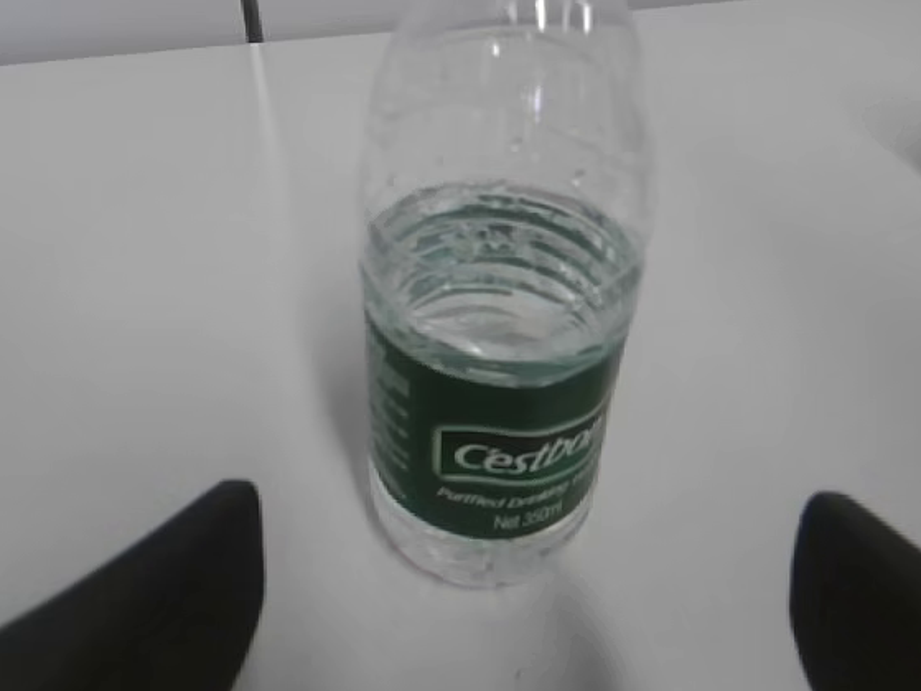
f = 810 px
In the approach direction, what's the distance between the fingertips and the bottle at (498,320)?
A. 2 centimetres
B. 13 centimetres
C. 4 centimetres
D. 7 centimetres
C

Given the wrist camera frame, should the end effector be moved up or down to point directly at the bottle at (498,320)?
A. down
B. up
B

